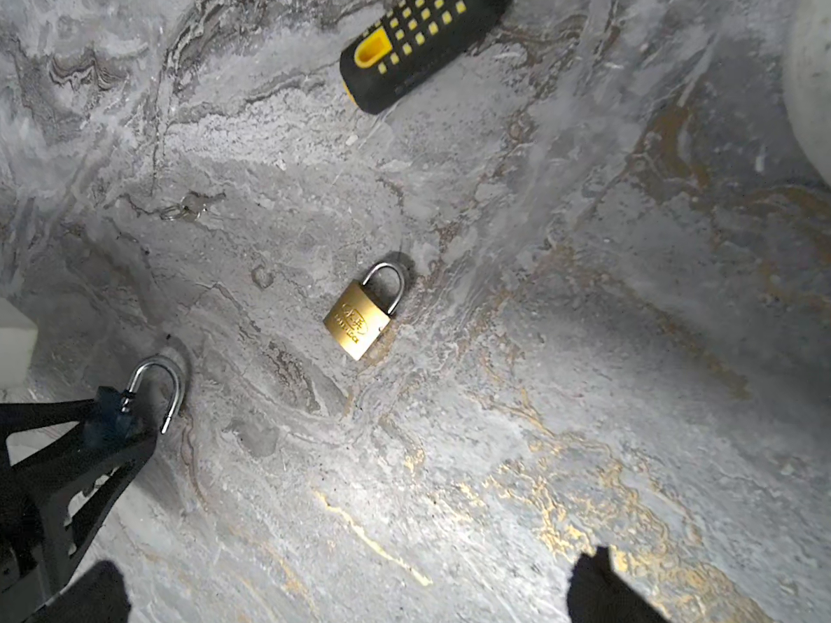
> Splitting the photo into two halves along a vertical line through the gripper, is the screwdriver @ (452,8) missing from the left or right part?
left
> Reading the camera's view from left to right, is the gripper reached before the screwdriver @ (452,8)?
yes
